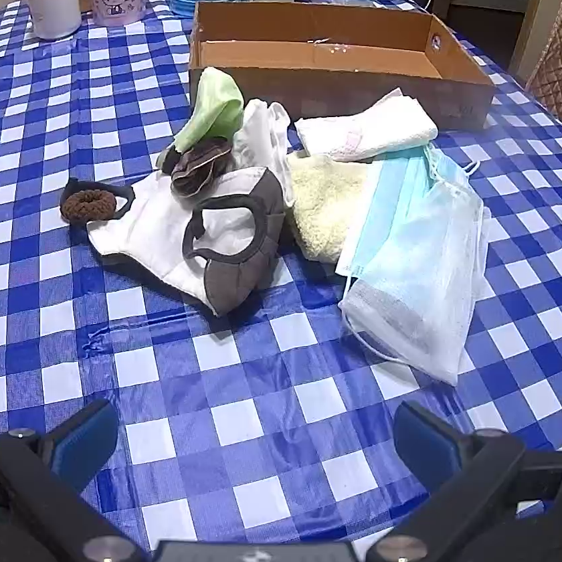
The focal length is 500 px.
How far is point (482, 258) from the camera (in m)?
0.348
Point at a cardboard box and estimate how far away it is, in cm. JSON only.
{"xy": [383, 52], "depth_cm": 64.0}
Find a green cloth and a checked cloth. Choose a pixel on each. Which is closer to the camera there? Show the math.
Green cloth: at (219, 100), depth ~ 37.3 cm
Checked cloth: at (256, 417), depth ~ 31.0 cm
Compare the depths: 31.0 < 37.3
Answer: checked cloth
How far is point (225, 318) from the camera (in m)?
0.357
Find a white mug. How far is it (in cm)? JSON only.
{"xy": [52, 1], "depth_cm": 61.2}
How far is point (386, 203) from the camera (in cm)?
37.8
